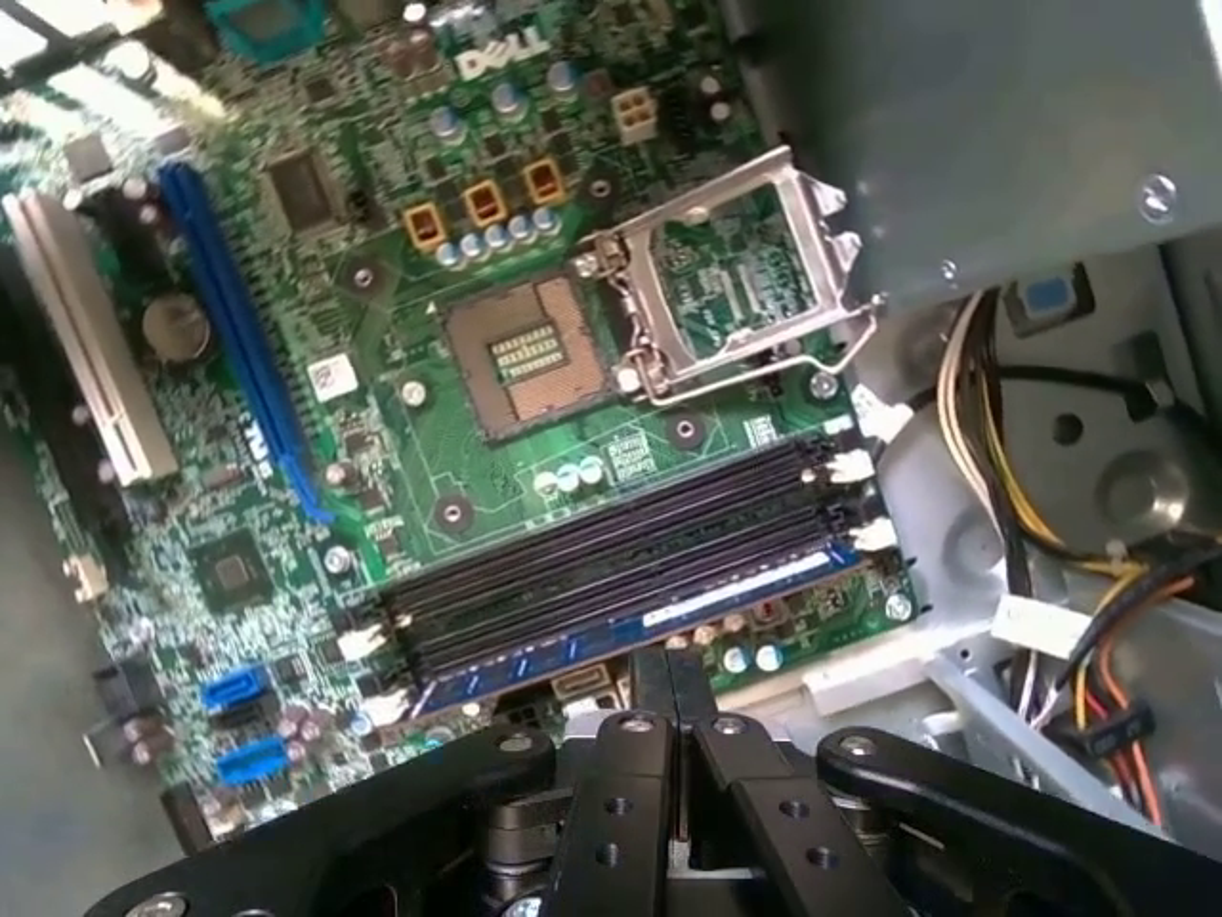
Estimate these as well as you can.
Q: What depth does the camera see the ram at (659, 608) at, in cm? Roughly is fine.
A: 22 centimeters
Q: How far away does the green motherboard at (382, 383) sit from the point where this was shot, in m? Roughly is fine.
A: 0.23 meters
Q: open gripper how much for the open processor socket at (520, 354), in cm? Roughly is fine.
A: 4 centimeters
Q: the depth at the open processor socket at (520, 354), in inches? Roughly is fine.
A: 9 inches
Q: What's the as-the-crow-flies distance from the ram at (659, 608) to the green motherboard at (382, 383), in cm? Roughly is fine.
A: 11 centimeters
